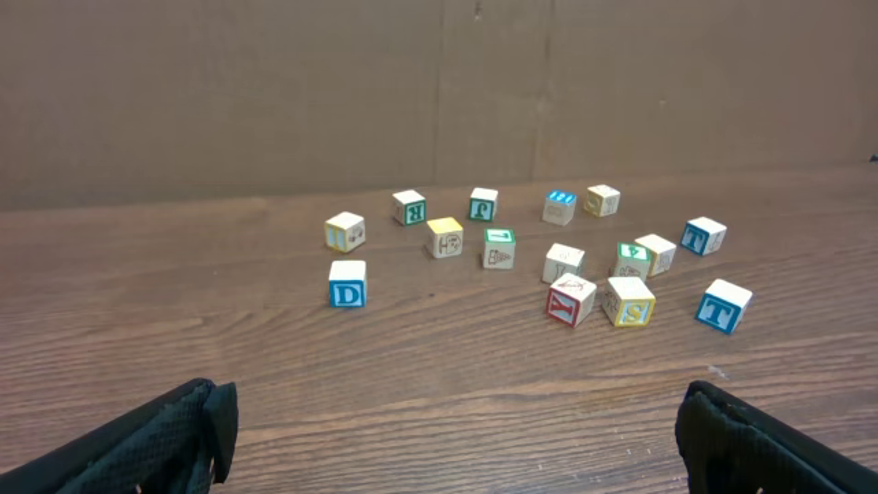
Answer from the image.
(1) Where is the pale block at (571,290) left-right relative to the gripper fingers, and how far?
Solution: Right by 0.109 meters.
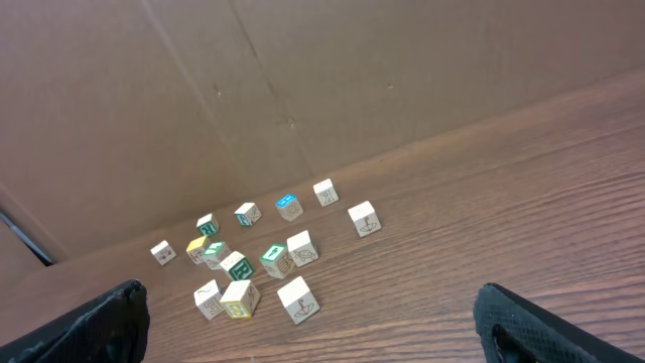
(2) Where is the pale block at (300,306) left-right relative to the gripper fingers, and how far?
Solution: Left by 0.020 meters.
